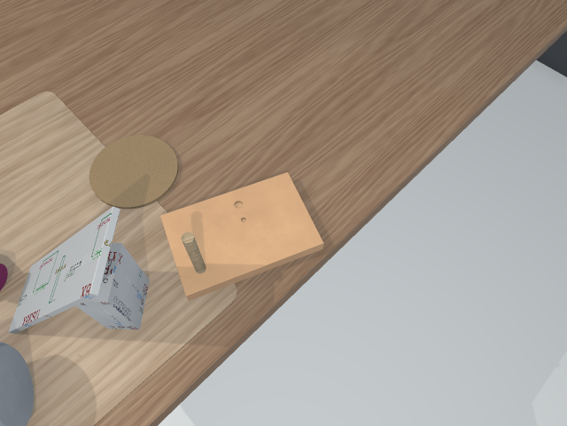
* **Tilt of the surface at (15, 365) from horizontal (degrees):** 90
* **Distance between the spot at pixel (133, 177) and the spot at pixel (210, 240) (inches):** 4.9
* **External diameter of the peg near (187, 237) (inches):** 0.4
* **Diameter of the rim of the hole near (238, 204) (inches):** 0.4
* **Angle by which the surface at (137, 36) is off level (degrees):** 0
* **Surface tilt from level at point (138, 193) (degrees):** 0
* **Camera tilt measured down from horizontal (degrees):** 61
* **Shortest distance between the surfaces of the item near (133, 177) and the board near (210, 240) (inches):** 1.1
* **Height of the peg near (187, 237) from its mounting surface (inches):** 2.7
